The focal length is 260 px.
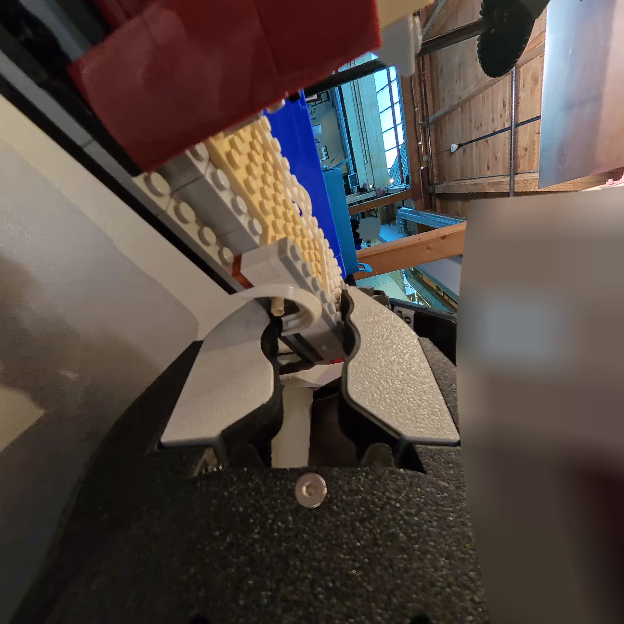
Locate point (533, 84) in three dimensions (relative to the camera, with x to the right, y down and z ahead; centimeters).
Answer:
(240.5, -246.8, 284.7)

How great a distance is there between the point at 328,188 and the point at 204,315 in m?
0.874

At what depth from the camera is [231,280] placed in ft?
0.267

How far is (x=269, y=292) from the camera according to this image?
82mm

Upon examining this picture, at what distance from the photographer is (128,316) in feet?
0.399

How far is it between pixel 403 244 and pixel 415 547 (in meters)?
1.920

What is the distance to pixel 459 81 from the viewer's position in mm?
4058

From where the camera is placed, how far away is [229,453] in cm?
6.4

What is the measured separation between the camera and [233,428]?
64 millimetres

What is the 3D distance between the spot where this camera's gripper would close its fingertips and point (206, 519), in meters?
0.110

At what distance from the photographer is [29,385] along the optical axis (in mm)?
80

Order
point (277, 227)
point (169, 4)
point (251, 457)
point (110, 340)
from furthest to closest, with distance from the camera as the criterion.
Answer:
1. point (110, 340)
2. point (277, 227)
3. point (251, 457)
4. point (169, 4)

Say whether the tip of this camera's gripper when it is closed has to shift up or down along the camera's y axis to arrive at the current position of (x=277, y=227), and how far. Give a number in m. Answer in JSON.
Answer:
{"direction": "up", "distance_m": 0.018}

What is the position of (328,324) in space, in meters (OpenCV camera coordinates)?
(0.007, 0.005, 0.108)

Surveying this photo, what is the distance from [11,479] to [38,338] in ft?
0.133

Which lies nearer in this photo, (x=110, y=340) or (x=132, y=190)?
(x=132, y=190)

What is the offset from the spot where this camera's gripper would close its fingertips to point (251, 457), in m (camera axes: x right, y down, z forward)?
(-0.013, 0.042, -0.086)

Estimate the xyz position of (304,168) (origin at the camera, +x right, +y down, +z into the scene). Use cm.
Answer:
(-1.3, -23.1, 42.0)

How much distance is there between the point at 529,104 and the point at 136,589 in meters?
4.517

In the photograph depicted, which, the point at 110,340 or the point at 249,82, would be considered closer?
the point at 249,82

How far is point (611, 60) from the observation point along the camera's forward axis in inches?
59.15

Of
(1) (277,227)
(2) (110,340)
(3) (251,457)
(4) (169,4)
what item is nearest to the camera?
(4) (169,4)

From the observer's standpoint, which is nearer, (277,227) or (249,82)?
(249,82)

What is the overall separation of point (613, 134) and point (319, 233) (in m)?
2.617

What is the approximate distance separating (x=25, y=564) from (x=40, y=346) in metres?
0.060

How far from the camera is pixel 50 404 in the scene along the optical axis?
8.5 cm
